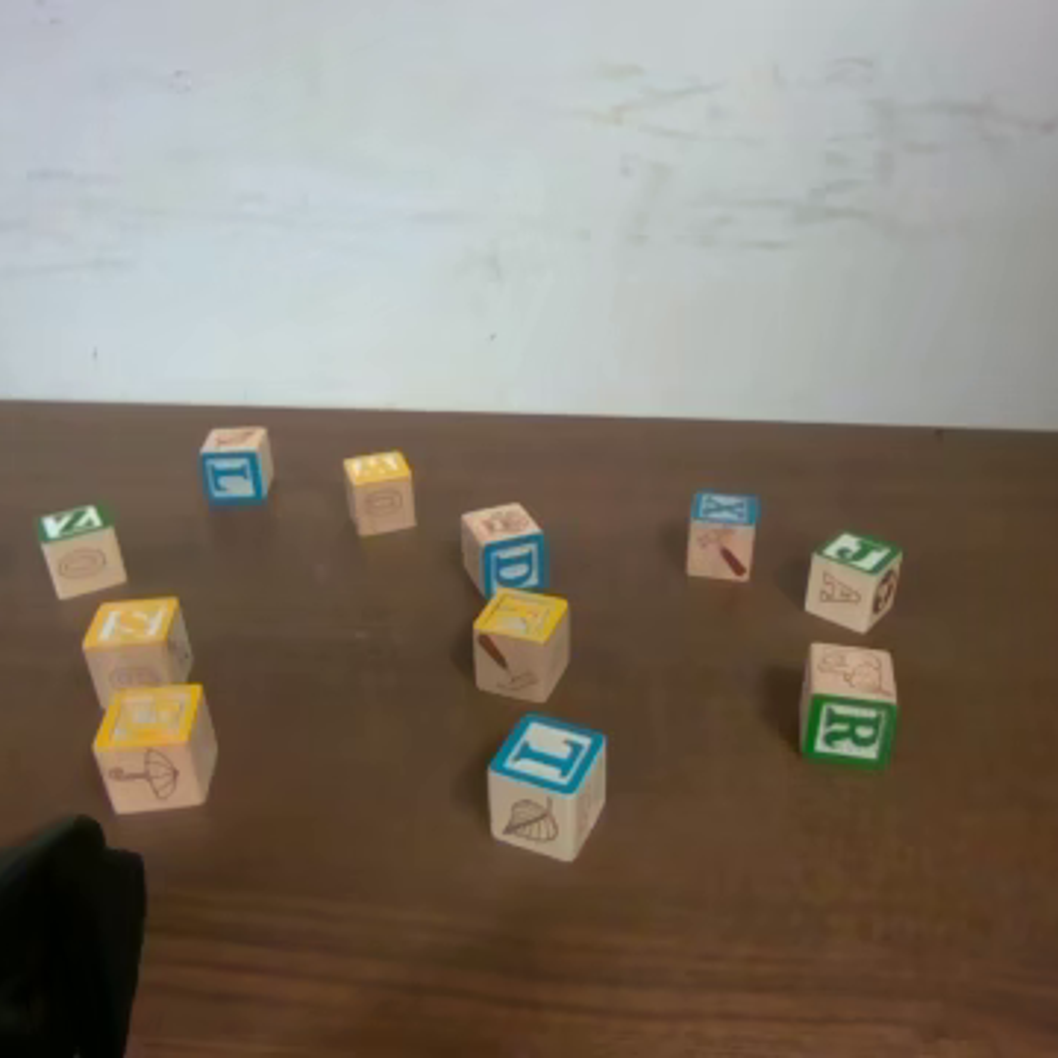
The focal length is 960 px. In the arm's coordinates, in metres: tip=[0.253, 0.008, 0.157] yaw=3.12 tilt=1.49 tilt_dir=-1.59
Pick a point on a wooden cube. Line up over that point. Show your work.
Wooden cube: pixel (157, 745)
Going straight down, the gripper lands: below the image
Error right in the image ≈ -0.143 m
Error up in the image ≈ 0.172 m
Image right, in the arm's axes = (cos(yaw), sin(yaw)) = (cos(3.12), sin(3.12)) = (-1.000, 0.022)
Image up, in the arm's axes = (-sin(yaw), cos(yaw)) = (-0.022, -1.000)
Move = error right × image right + error up × image up = -0.143 × (-1.000, 0.022) + 0.172 × (-0.022, -1.000) = (0.139, -0.175) m
New position = tip + move = (0.253, 0.008) + (0.139, -0.175) = (0.392, -0.167) m
Distance to move = √(0.139² + (-0.175)²) = 0.223 m
Already lined up (within 0.02 m)? 0.223 ≥ 0.02, so no
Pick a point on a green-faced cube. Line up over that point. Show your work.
Green-faced cube: pixel (847, 695)
Going straight down, the gripper lands: below the image
Error right in the image ≈ 0.092 m
Error up in the image ≈ 0.202 m
Image right, in the arm's axes = (cos(yaw), sin(yaw)) = (cos(3.12), sin(3.12)) = (-1.000, 0.022)
Image up, in the arm's axes = (-sin(yaw), cos(yaw)) = (-0.022, -1.000)
Move = error right × image right + error up × image up = 0.092 × (-1.000, 0.022) + 0.202 × (-0.022, -1.000) = (-0.096, -0.200) m
New position = tip + move = (0.253, 0.008) + (-0.096, -0.200) = (0.157, -0.192) m
Distance to move = √((-0.096)² + (-0.200)²) = 0.222 m
Already lined up (within 0.02 m)? 0.222 ≥ 0.02, so no
